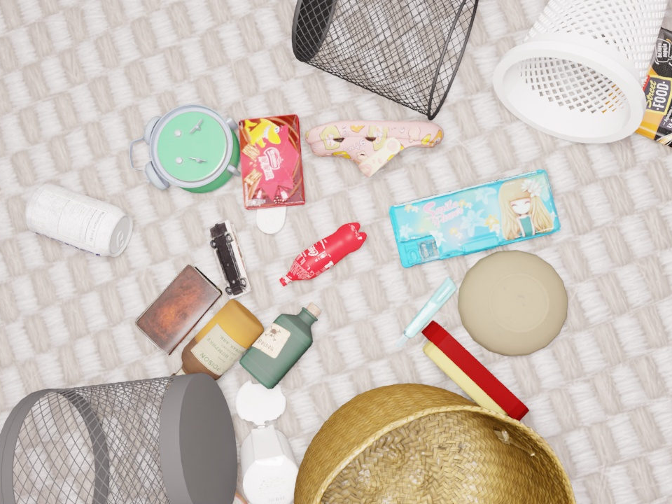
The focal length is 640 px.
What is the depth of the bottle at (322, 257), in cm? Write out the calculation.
Endpoints: (279, 281), (360, 227)
True size ≈ 14.1 cm
Apparent size = √((360 − 279)² + (281 − 227)²) = 97 px
Distance = focal length × true size / apparent size = 640 × 14.1 / 97 = 93.0 cm
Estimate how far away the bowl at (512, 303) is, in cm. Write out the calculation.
Endpoints: (457, 303), (568, 303)
True size ≈ 15.4 cm
Apparent size = 568 − 457 = 111 px
Distance = focal length × true size / apparent size = 640 × 15.4 / 111 = 88.8 cm
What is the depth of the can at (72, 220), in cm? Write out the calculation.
Endpoints: (27, 202), (130, 238)
True size ≈ 16.1 cm
Apparent size = √((130 − 27)² + (238 − 202)²) = 109 px
Distance = focal length × true size / apparent size = 640 × 16.1 / 109 = 94.5 cm
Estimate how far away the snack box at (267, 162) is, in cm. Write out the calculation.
Endpoints: (272, 116), (272, 208)
True size ≈ 13.4 cm
Apparent size = 208 − 116 = 92 px
Distance = focal length × true size / apparent size = 640 × 13.4 / 92 = 93.2 cm
